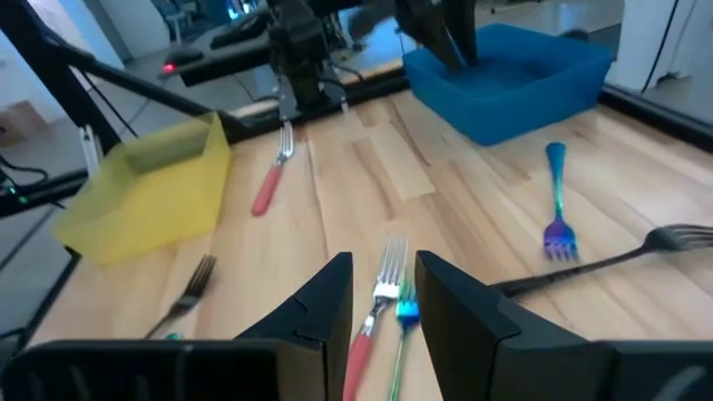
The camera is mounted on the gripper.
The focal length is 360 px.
If the picture stays fixed, which way must the frame move to put the blue-handled utensil at (560, 240) in the centre, left or right?
(a) left
(b) right
b
Does a push to the right in the image carry the blue-handled utensil at (560, 240) toward or away from the dark grey fork at (189, 299)?
(a) away from
(b) toward
a
